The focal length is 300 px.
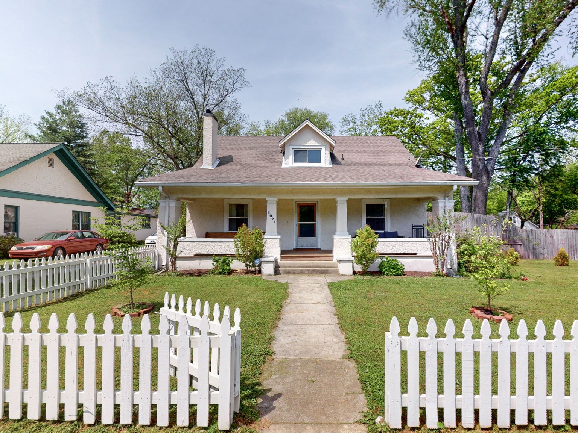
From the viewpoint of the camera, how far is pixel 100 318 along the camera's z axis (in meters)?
5.75

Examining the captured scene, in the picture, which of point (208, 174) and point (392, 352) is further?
point (208, 174)

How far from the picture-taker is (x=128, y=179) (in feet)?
104

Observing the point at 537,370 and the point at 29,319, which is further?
the point at 29,319

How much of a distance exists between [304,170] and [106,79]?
17.7m

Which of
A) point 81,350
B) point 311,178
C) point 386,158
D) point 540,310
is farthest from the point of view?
point 386,158

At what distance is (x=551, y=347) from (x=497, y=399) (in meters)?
0.66

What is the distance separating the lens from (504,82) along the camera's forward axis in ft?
53.6

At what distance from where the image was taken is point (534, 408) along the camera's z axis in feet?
8.25

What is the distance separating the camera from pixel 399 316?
217 inches

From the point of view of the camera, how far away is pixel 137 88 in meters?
22.1

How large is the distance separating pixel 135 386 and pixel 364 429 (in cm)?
238

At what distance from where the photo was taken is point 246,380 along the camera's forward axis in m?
3.36

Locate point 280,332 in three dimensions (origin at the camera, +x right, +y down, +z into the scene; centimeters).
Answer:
(-13, 194, 497)

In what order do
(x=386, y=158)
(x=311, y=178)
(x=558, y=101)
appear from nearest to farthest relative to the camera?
(x=311, y=178), (x=386, y=158), (x=558, y=101)

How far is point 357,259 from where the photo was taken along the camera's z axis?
10.1 metres

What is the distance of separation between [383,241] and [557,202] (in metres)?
21.0

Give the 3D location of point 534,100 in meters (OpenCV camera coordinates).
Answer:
(17.10, -8.07, 19.54)

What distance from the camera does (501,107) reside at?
19595 millimetres

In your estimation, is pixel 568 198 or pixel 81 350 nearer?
pixel 81 350

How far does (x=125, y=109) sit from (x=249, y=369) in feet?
77.6

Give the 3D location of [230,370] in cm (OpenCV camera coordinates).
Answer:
(-50, 133, 259)

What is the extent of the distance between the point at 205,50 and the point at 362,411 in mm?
25807
